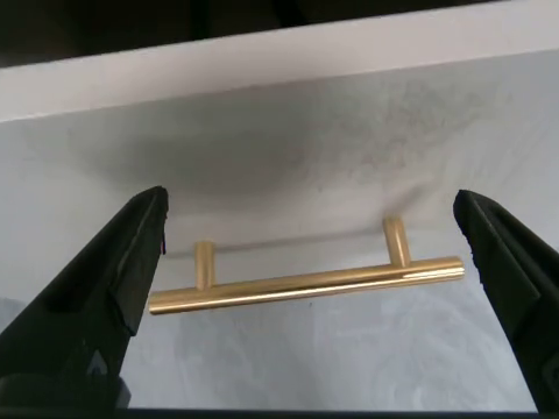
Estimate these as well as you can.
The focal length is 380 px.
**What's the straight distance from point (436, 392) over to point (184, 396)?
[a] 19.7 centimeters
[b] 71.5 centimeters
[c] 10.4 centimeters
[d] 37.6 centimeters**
[d]

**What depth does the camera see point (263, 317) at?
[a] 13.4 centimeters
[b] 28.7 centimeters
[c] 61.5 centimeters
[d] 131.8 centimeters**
[c]

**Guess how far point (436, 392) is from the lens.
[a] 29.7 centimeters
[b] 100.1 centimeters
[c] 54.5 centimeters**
[c]

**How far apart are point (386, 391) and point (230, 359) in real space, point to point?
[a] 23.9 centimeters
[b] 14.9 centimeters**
[a]

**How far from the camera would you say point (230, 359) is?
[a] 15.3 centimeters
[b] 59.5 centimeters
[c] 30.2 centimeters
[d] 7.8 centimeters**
[b]

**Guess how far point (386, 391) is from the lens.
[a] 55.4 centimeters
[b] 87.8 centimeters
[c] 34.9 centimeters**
[a]

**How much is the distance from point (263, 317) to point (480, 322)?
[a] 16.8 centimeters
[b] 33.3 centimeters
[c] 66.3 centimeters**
[b]

